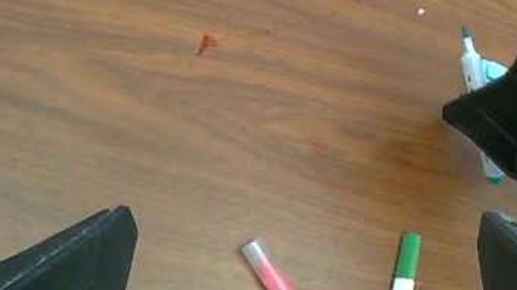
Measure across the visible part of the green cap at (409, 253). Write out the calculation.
Physical span ≈ 2.9 cm
Endpoints: (405, 278), (413, 233)
Apparent span = √((413 − 405)² + (278 − 233)²) = 46 px
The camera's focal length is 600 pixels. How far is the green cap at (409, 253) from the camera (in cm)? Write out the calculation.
Depth = focal length × physical span ÷ apparent span = 600 × 2.9 ÷ 46 = 37.8 cm
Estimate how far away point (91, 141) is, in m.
0.329
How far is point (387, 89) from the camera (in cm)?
42.7
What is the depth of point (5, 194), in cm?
30.3
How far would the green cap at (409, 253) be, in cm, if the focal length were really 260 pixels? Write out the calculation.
Depth = focal length × physical span ÷ apparent span = 260 × 2.9 ÷ 46 = 16.4 cm
